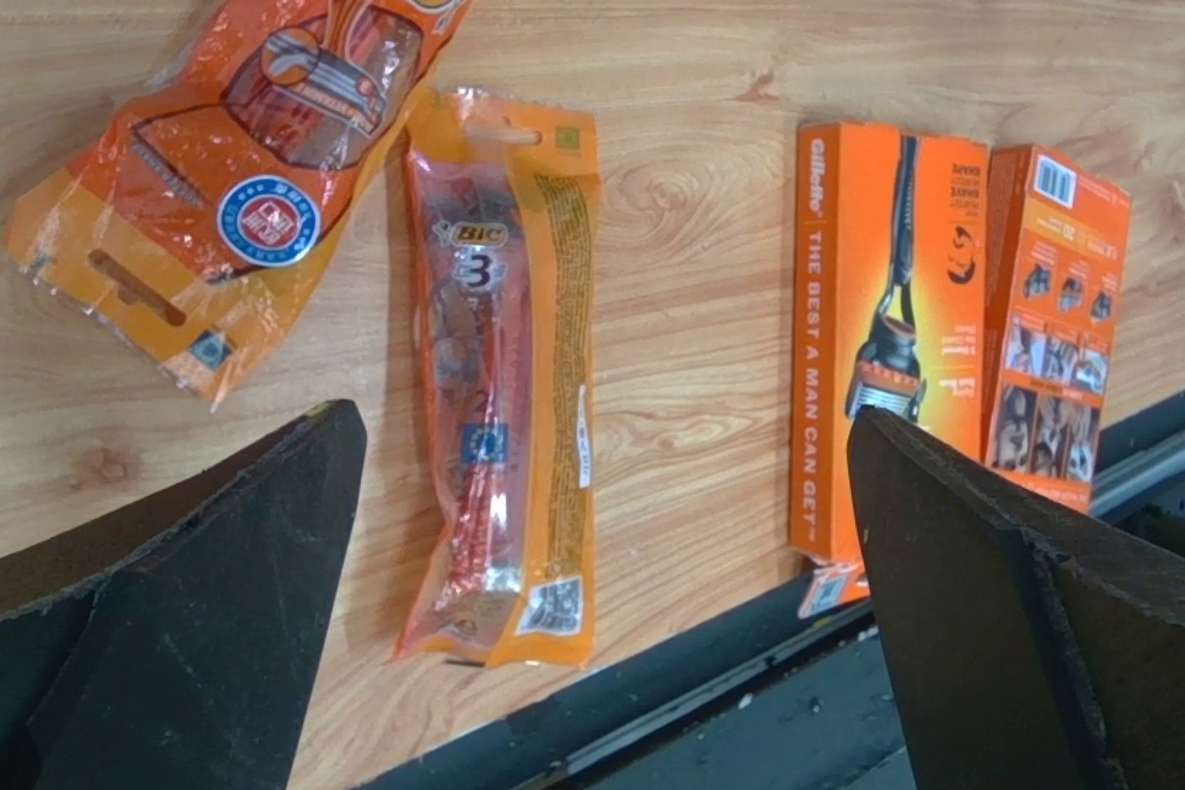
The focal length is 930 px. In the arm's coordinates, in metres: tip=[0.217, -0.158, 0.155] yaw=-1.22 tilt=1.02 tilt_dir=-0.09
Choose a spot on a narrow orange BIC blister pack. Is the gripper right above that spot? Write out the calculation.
Narrow orange BIC blister pack: at (176, 230)
Where the gripper would land: (323, 372)
Gap right in the image: about -0.043 m
Gap up in the image: about 0.038 m
Image right, in the arm's axes = (cos(yaw), sin(yaw)) = (cos(-1.22), sin(-1.22)) = (0.344, -0.939)
Image up, in the arm's axes = (-sin(yaw), cos(yaw)) = (0.939, 0.344)
Move = gap right * image right + gap up * image up = -0.043 * (0.344, -0.939) + 0.038 * (0.939, 0.344) = (0.021, 0.053) m
New position = tip + move = (0.217, -0.158) + (0.021, 0.053) = (0.238, -0.105) m
Distance to move = sqrt(0.021^2 + 0.053^2) = 0.057 m
Lined up (within 0.02 m)? 0.057 >= 0.02, so no
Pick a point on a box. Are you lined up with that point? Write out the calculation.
Box: at (890, 223)
Where the gripper would land: (323, 372)
Gap right in the image: about 0.227 m
Gap up in the image: about 0.056 m
Image right, in the arm's axes = (cos(yaw), sin(yaw)) = (cos(-1.22), sin(-1.22)) = (0.344, -0.939)
Image up, in the arm's axes = (-sin(yaw), cos(yaw)) = (0.939, 0.344)
Move = gap right * image right + gap up * image up = 0.227 * (0.344, -0.939) + 0.056 * (0.939, 0.344) = (0.131, -0.194) m
New position = tip + move = (0.217, -0.158) + (0.131, -0.194) = (0.348, -0.352) m
Distance to move = sqrt(0.131^2 + (-0.194)^2) = 0.234 m
Lined up (within 0.02 m)? 0.234 >= 0.02, so no
